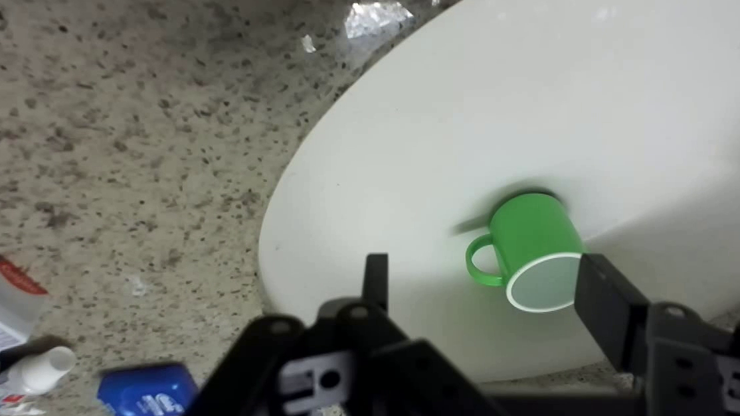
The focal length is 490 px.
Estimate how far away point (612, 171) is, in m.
0.425
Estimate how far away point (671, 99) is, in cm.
37.5
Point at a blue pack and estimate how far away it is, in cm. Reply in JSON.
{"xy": [147, 391], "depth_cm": 30.0}
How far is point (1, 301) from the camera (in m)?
0.224
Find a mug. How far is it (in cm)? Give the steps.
Pixel: (533, 227)
Edges: (507, 295), (565, 208)
Size in the image = sqrt((565 - 507)^2 + (295 - 208)^2) = 105 px
Actual size: about 9.2 cm
Distance = focal length * actual size / size in the image = 490 * 9.2 / 105 = 42.9 cm
